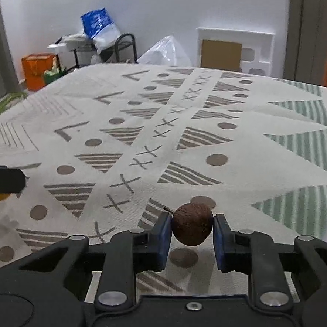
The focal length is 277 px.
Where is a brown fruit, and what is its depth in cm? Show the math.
Position in the image: (192, 224)
Opposite edges: (185, 203), (199, 245)
Size in pixels = sqrt((199 - 185)^2 + (245 - 203)^2) = 44 px
Actual size ≈ 2.2 cm
Distance = focal length * actual size / size in pixels = 277 * 2.2 / 44 = 13.9 cm
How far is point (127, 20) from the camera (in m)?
1.706
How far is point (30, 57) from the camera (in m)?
2.091
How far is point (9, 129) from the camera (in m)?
0.310
